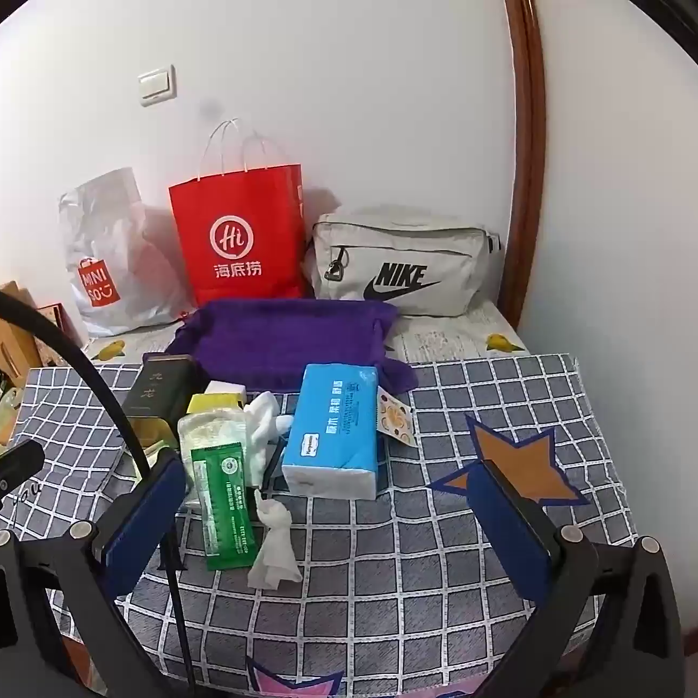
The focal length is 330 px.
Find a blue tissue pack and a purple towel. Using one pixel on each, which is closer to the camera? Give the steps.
Blue tissue pack: pixel (330, 454), depth ≈ 30.0 cm
Purple towel: pixel (259, 345), depth ≈ 54.2 cm
Comparison: 30.0 < 54.2
Answer: blue tissue pack
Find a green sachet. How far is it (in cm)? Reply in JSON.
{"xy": [219, 481], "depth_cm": 30.2}
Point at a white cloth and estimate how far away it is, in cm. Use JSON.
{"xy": [273, 565], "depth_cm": 25.1}
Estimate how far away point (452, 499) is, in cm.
30.4
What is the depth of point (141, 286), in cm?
54.6
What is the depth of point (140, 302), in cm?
56.3
